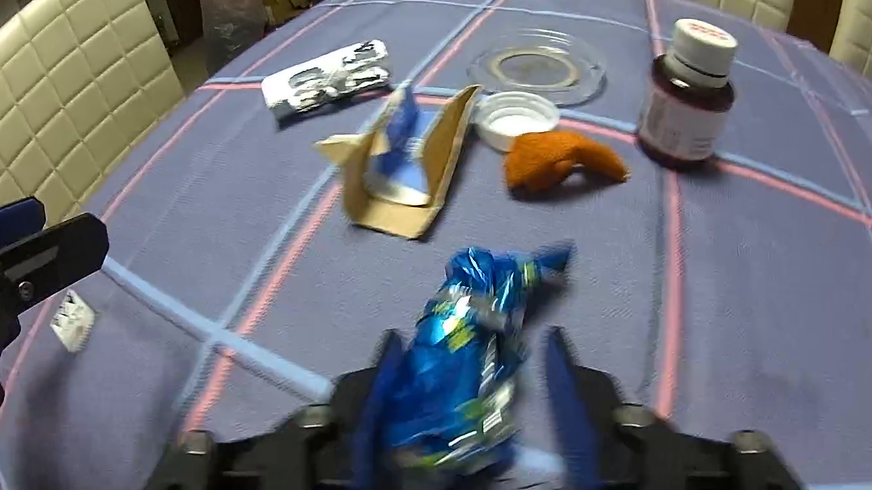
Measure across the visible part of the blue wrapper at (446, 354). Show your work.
Physical size ~ 2.9 cm
Edge pixels: (410, 344), (514, 374)
Apparent size = sqrt((514 - 410)**2 + (374 - 344)**2) = 108 px
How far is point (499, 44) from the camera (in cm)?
26.4
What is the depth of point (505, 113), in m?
0.195
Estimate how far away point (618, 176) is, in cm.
17.3
